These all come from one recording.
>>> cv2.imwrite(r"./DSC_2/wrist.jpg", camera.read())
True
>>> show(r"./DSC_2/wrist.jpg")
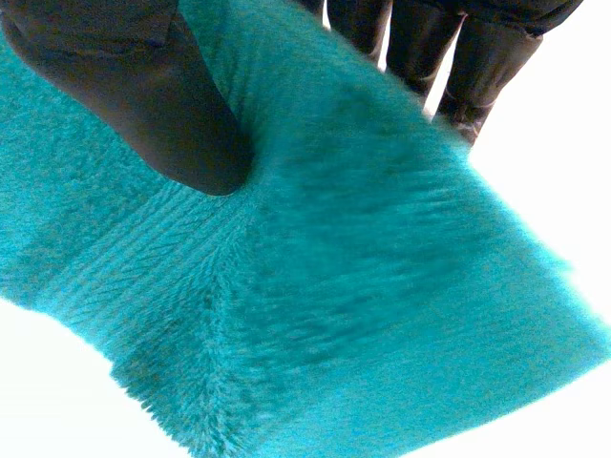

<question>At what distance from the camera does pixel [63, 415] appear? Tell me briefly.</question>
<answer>Looks like 36.2 centimeters.</answer>
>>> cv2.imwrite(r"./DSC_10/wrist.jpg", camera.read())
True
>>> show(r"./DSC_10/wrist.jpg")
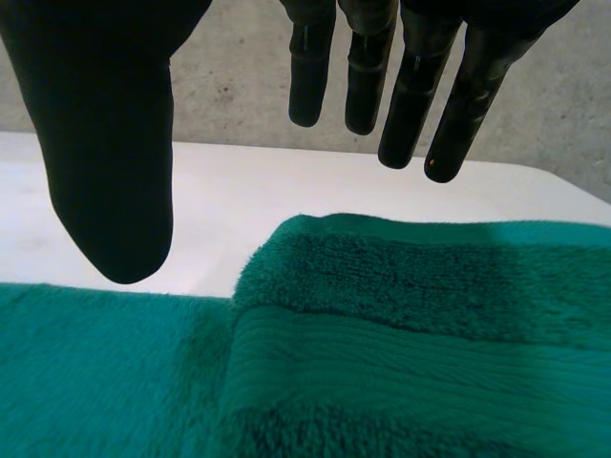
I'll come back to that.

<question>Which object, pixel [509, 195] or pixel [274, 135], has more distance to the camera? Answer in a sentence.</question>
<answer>Pixel [274, 135], it's more distant.</answer>
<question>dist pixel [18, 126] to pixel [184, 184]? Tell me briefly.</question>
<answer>Approximately 38.5 centimeters.</answer>
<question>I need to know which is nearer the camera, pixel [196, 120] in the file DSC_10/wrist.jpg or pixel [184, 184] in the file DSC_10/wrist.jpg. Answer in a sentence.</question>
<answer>It looks like pixel [184, 184] in the file DSC_10/wrist.jpg is nearer.</answer>
